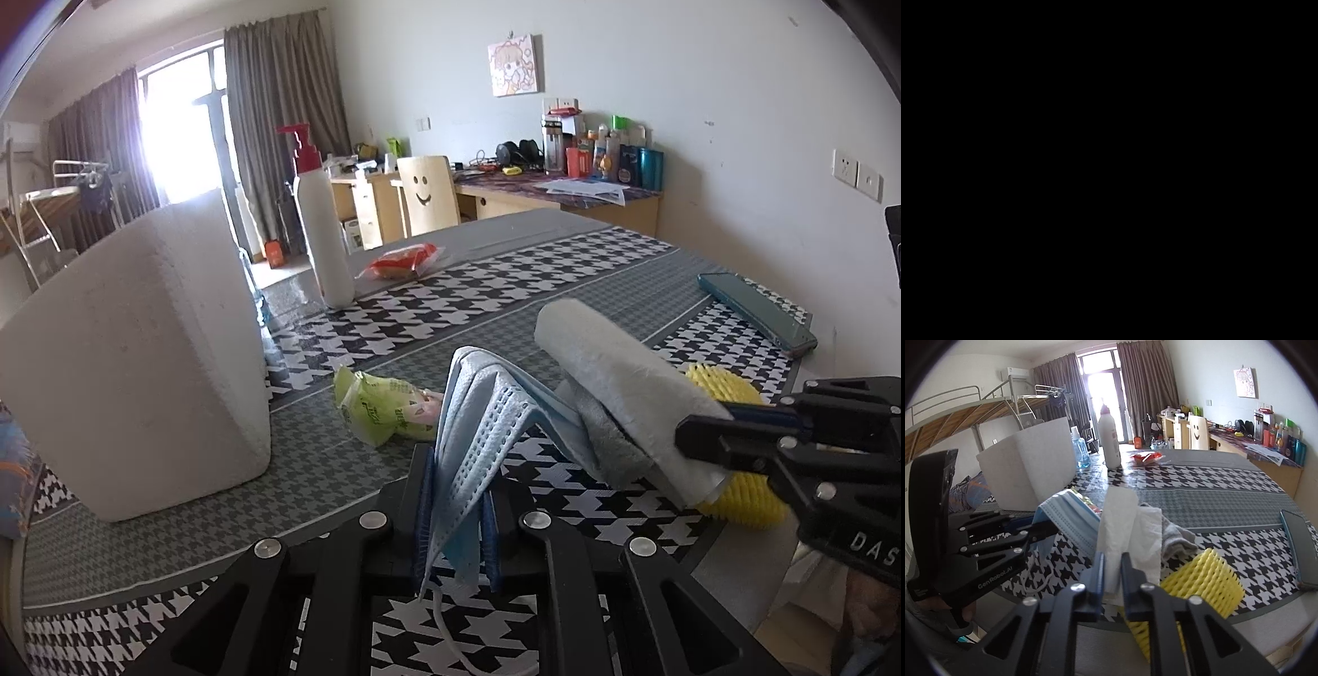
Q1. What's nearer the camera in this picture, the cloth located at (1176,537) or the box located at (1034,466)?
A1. the cloth

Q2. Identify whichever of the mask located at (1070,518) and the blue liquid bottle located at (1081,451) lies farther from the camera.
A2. the blue liquid bottle

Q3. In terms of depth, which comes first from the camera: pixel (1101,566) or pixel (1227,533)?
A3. pixel (1101,566)

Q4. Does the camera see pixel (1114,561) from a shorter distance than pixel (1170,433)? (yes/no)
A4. yes

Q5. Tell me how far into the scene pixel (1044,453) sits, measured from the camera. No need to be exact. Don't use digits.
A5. twenty-seven centimetres

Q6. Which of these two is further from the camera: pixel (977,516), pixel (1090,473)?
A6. pixel (1090,473)

